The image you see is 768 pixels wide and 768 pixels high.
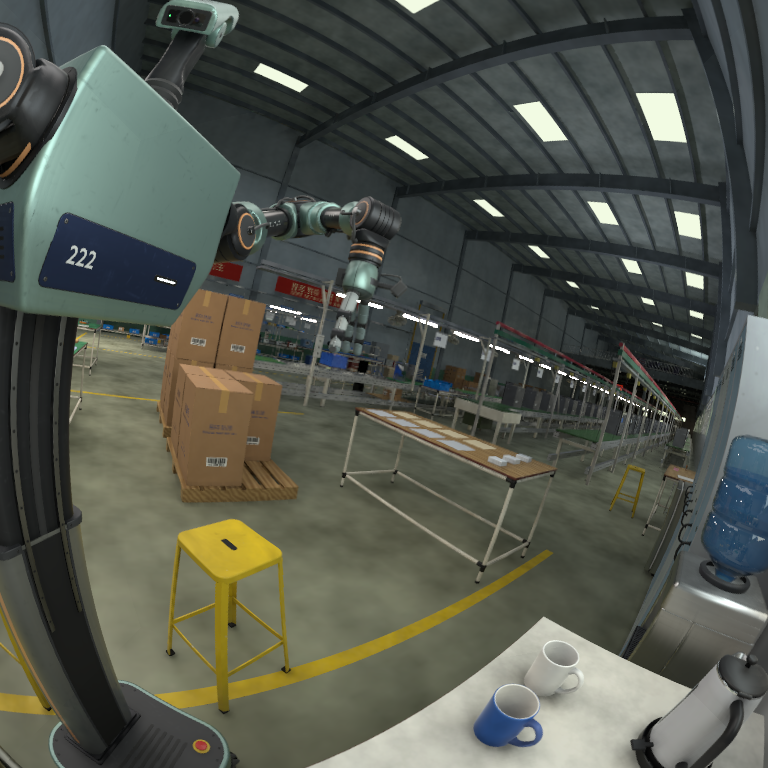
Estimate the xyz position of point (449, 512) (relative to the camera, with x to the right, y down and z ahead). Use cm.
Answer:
(63.3, 124.2, 329.2)

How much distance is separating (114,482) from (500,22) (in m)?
10.608

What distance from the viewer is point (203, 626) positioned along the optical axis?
4.023 feet

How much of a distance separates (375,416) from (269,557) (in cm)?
211.3

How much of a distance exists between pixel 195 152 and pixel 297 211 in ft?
1.492

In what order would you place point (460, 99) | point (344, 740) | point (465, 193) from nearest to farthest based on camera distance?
point (344, 740), point (460, 99), point (465, 193)

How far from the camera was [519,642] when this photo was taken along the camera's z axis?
62.2 centimetres

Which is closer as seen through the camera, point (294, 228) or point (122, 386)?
point (294, 228)

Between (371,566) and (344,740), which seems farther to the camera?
(371,566)

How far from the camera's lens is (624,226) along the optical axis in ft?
41.960

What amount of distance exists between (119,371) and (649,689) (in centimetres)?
765.4

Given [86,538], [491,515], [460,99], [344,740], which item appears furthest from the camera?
[460,99]

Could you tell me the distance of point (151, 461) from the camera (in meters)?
2.682

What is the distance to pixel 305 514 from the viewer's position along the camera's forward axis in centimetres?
263.9

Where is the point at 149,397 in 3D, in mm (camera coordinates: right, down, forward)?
(-3479, 200, 4562)

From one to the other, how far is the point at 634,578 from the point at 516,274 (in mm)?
28057

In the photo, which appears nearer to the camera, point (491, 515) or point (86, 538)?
point (86, 538)

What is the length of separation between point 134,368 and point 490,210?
18.465m

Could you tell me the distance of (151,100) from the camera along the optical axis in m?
0.228

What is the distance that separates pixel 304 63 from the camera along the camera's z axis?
8.301 m

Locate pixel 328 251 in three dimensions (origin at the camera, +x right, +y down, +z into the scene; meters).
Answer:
(-2.675, -6.385, 16.423)

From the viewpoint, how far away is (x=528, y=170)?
11.595 metres

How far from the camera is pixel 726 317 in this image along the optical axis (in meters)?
6.495
